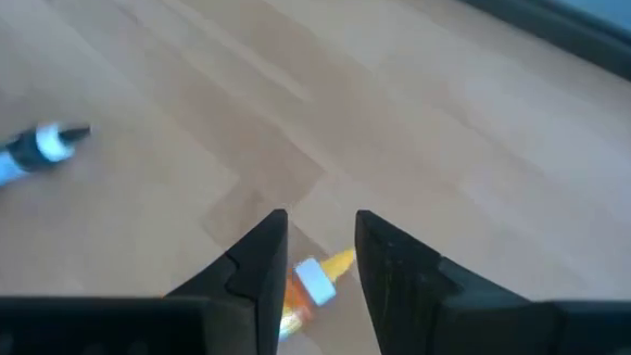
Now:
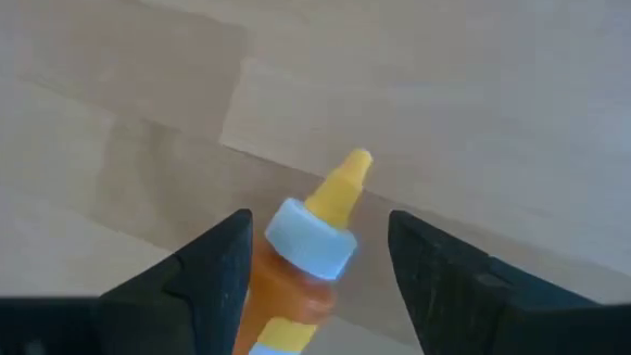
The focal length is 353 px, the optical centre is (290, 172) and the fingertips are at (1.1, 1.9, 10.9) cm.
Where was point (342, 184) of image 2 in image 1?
[338, 264]
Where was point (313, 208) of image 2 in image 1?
[323, 264]
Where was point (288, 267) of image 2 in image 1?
[301, 288]
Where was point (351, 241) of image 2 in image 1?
[333, 290]
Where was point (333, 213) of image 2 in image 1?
[330, 275]
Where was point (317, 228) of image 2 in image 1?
[322, 272]
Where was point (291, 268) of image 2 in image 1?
[303, 289]
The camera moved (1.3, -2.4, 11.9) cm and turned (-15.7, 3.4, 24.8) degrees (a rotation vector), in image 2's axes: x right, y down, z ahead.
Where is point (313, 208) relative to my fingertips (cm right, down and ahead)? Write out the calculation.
In image 1: (323, 264)
Lens distortion: small
Corrected for the turn = (323, 264) rotated by (15.7, -3.4, -24.8) degrees = (316, 151)
Disparity in y = 151 - 208 = -57 px
Pixels from centre = 151 - 172 = -21 px
Depth = (focal length * move down - pixels from centre * move ahead) / disparity = (353 * (-2.4) - (-21) * 11.9) / (-57) = (-847.2 - (-249.9)) / (-57) = -597.3 / (-57) = 10.5 cm
Right of the camera = (x - centre x) * depth / focal length = (313 - 290) * 10.5 / 353 = 0.7 cm
Down from the camera = (y - centre y) * depth / focal length = (208 - 172) * 10.5 / 353 = 1.1 cm
From the fingertips = (right, down, depth) - fingertips = (0.7, 1.1, 10.5) - (1.1, 1.9, 10.9) = (-0.4, -0.8, -0.4) cm
Between the fingers? yes
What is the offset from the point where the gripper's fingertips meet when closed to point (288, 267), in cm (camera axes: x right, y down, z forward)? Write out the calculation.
In image 1: (301, 288)
Lens distortion: small
Corrected for the turn = (301, 288) rotated by (15.7, -3.4, -24.8) degrees = (306, 180)
Disparity in y = 180 - 267 = -87 px
Pixels from centre = 180 - 172 = 8 px
Depth = (focal length * move down - pixels from centre * move ahead) / disparity = (353 * (-2.4) - 8 * 11.9) / (-87) = (-847.2 - 95.2) / (-87) = -942.4 / (-87) = 10.8 cm
Right of the camera = (x - centre x) * depth / focal length = (288 - 290) * 10.8 / 353 = -0.1 cm
Down from the camera = (y - centre y) * depth / focal length = (267 - 172) * 10.8 / 353 = 2.9 cm
From the fingertips = (right, down, depth) - fingertips = (-0.1, 2.9, 10.8) - (1.1, 1.9, 10.9) = (-1.2, 1.0, -0.1) cm
Between the fingers? yes
